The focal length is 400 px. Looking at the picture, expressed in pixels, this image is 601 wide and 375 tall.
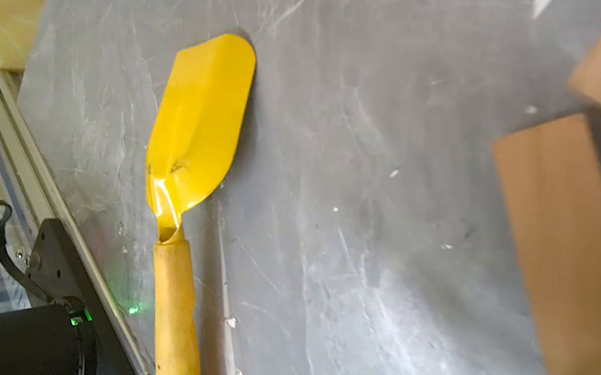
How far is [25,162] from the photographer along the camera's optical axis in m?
0.36

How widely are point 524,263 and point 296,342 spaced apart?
0.10m

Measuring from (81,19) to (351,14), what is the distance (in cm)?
25.1

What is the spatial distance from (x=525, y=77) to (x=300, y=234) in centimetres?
10.1

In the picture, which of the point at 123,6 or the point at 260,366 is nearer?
the point at 260,366

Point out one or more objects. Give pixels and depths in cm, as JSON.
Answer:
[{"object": "tan blocks", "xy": [579, 263], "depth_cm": 10.5}]

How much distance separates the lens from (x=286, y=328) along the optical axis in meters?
0.18

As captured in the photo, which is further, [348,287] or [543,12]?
[348,287]

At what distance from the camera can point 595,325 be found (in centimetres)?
10.3

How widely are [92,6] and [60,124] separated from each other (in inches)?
3.68

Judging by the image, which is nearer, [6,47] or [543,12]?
[543,12]

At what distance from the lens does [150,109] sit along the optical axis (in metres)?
0.25

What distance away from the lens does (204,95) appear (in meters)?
0.19

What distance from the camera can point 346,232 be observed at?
0.16 meters

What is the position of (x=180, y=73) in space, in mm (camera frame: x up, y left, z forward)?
(56, 62, 211)

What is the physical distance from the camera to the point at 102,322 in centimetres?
25.0

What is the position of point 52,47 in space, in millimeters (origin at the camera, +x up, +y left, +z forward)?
(112, 213, 346)

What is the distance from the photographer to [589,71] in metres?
0.10
